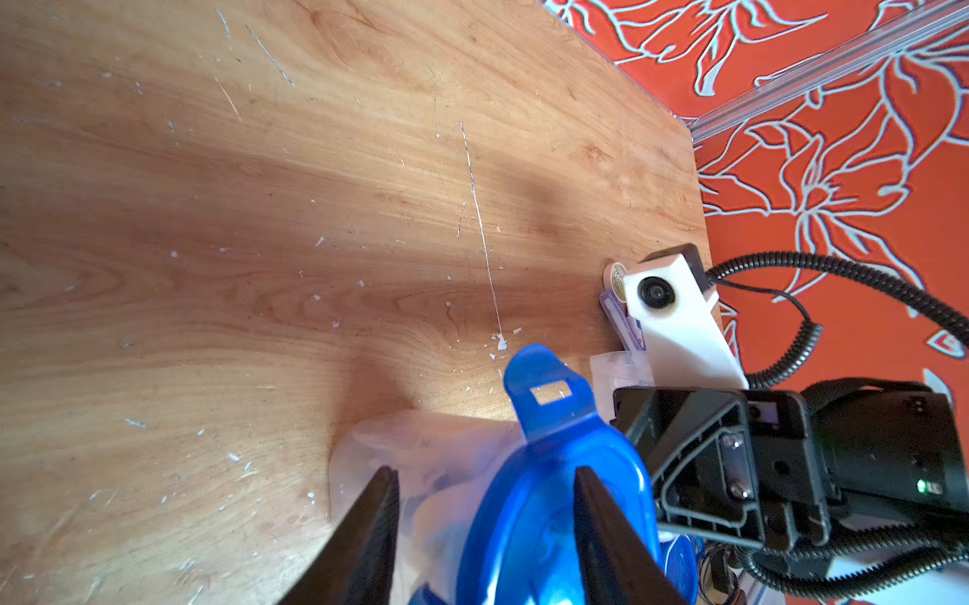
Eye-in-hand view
<question>L/R offset to the lid near (x=520, y=561) from the tips?</question>
<answer>0.8 cm right.</answer>
<question>Hand frame: the lid near (x=520, y=561)'s up/down offset from the tool axis?</question>
<answer>0.9 cm down.</answer>
